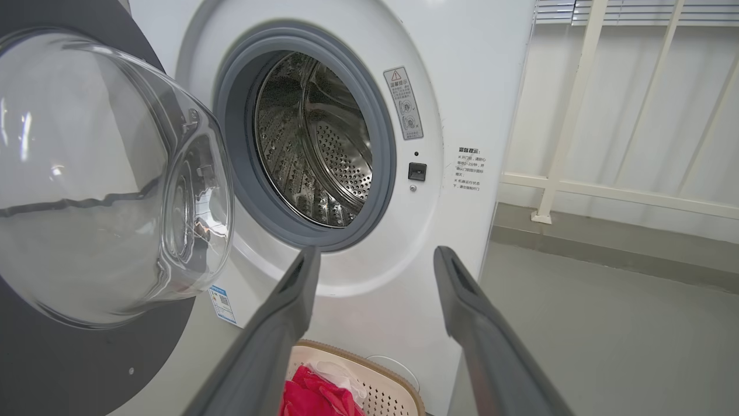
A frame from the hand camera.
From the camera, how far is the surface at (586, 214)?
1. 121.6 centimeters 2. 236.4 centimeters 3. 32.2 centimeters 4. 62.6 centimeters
1.
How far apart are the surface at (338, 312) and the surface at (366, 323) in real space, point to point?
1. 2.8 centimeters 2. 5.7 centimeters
2.
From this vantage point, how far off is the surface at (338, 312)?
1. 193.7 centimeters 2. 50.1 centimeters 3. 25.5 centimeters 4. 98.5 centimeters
2.
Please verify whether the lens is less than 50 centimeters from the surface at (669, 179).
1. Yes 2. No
2.
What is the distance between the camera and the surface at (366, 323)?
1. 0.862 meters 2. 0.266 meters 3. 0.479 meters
3.
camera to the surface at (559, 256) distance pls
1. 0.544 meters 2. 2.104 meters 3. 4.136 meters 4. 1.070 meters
4.
